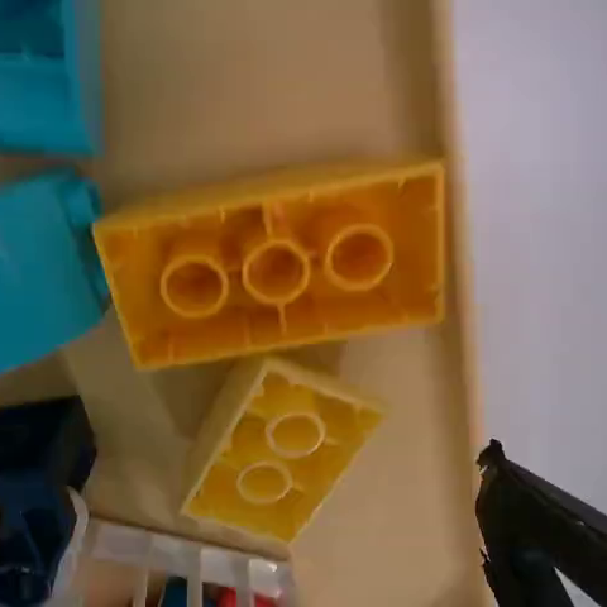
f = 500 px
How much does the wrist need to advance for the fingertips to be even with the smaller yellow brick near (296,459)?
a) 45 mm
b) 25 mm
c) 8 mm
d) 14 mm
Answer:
b
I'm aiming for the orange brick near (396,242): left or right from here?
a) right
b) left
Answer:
a
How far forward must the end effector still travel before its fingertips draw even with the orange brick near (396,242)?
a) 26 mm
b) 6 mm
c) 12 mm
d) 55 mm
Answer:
a
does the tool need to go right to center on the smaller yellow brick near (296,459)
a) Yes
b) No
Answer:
a
